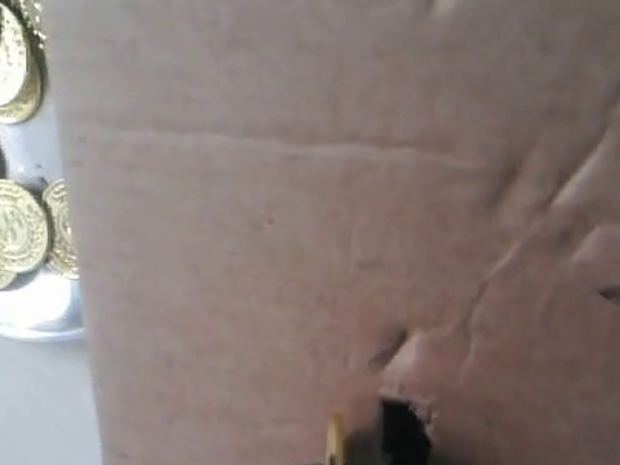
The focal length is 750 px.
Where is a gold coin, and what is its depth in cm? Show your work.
Pixel: (8, 216)
Edge pixels: (11, 182), (11, 270)
Size in the image = 270 - 182 = 88 px
Actual size ~ 3.3 cm
Distance from the camera = focal length * actual size / size in the image = 750 * 3.3 / 88 = 28.1 cm
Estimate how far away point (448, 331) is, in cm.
11.7
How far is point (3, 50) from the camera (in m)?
0.256
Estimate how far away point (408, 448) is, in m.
0.128
